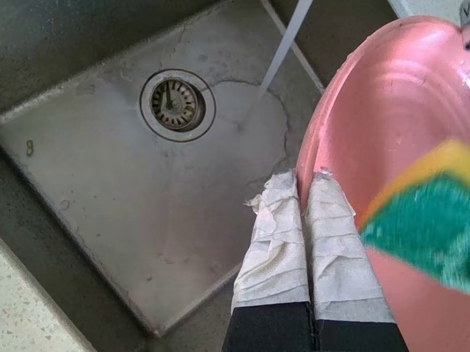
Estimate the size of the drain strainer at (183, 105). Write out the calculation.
Actual size ≈ 11.7 cm
Opposite edges: (140, 105), (215, 105)
Size in the image = 215 − 140 = 75 px
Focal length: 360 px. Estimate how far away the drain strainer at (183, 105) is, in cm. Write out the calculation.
Distance from the camera = focal length × actual size / size in the image = 360 × 11.7 / 75 = 56.2 cm
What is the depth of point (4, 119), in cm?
48.7
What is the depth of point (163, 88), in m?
0.566
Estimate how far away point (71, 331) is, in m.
0.295
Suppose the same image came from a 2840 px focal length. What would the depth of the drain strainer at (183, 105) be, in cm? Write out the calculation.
Distance from the camera = focal length × actual size / size in the image = 2840 × 11.7 / 75 = 443.0 cm
